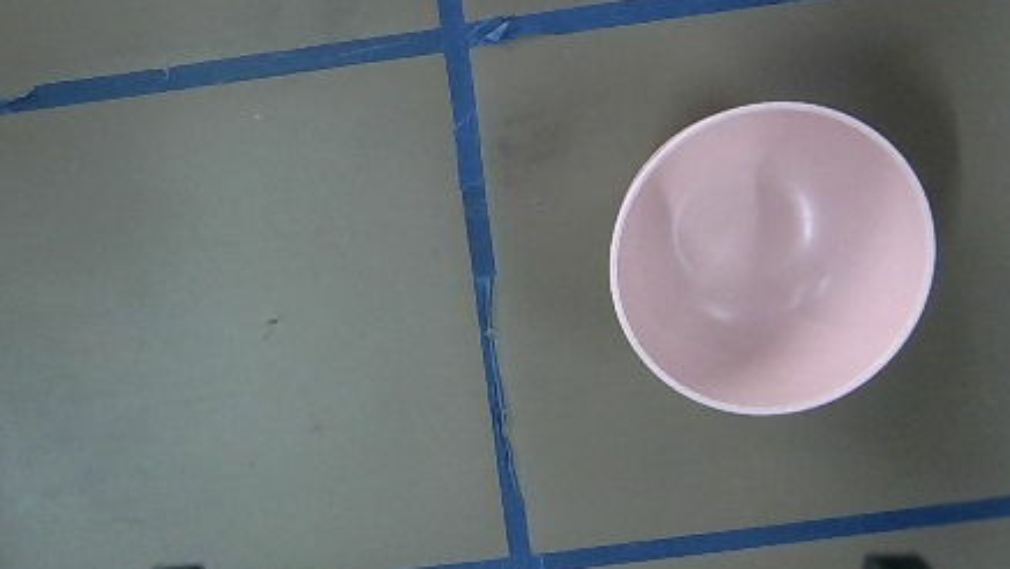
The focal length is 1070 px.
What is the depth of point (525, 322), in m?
0.457
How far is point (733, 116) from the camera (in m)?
0.383
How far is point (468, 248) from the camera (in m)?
0.450
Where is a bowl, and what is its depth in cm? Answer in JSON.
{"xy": [775, 237], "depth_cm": 44.2}
